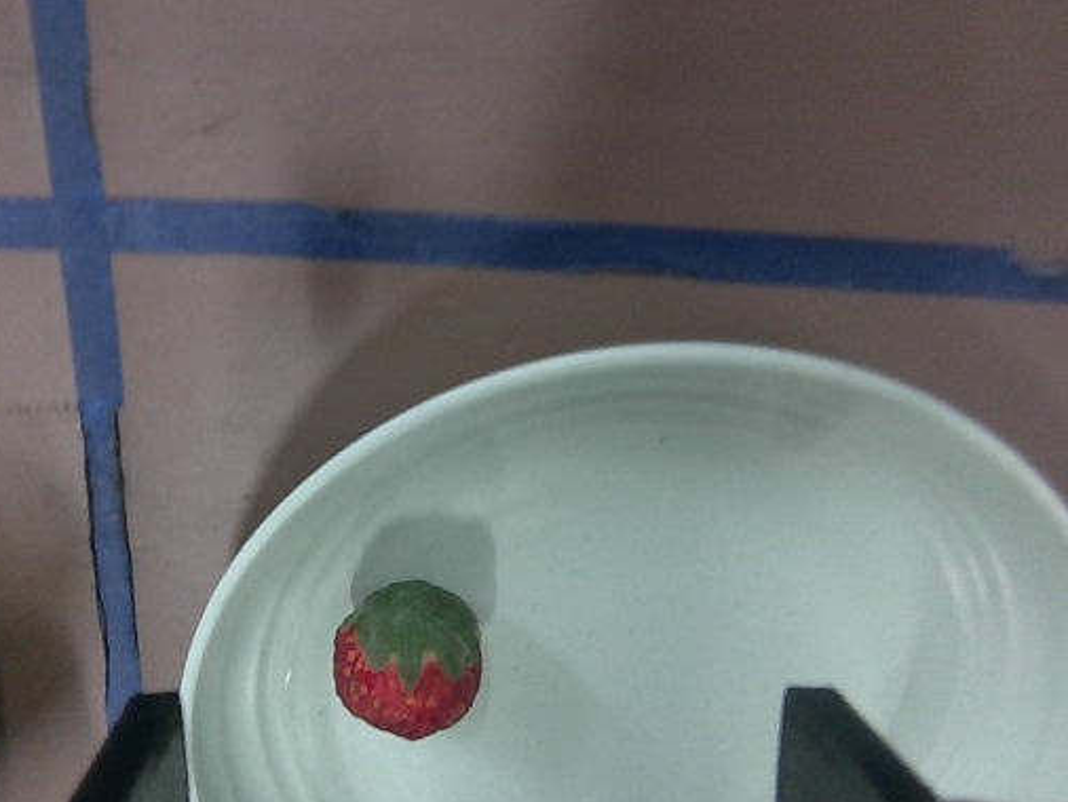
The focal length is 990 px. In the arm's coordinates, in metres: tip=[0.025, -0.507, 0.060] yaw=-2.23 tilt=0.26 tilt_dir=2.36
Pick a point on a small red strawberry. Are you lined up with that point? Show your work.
Small red strawberry: pixel (408, 648)
Where the gripper would land: (476, 542)
Error right in the image ≈ -0.014 m
Error up in the image ≈ -0.011 m
Image right, in the arm's axes = (cos(yaw), sin(yaw)) = (cos(-2.23), sin(-2.23)) = (-0.612, -0.790)
Image up, in the arm's axes = (-sin(yaw), cos(yaw)) = (0.790, -0.612)
Move = error right × image right + error up × image up = -0.014 × (-0.612, -0.790) + (-0.011) × (0.790, -0.612) = (0.000, 0.018) m
Target = tip + move = (0.025, -0.507) + (0.000, 0.018) = (0.025, -0.489) m
Length of the move = √(0.000² + 0.018²) = 0.018 m
Lined up (within 0.02 m)? 0.018 < 0.02, so yes
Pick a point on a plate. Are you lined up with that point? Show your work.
Plate: pixel (680, 532)
Where the gripper would land: (476, 542)
Error right in the image ≈ 0.041 m
Error up in the image ≈ 0.000 m
Image right, in the arm's axes = (cos(yaw), sin(yaw)) = (cos(-2.23), sin(-2.23)) = (-0.612, -0.790)
Image up, in the arm's axes = (-sin(yaw), cos(yaw)) = (0.790, -0.612)
Move = error right × image right + error up × image up = 0.041 × (-0.612, -0.790) + 0.000 × (0.790, -0.612) = (-0.025, -0.032) m
Target = tip + move = (0.025, -0.507) + (-0.025, -0.032) = (0.000, -0.539) m
Length of the move = √((-0.025)² + (-0.032)²) = 0.041 m
Lined up (within 0.02 m)? 0.041 ≥ 0.02, so no
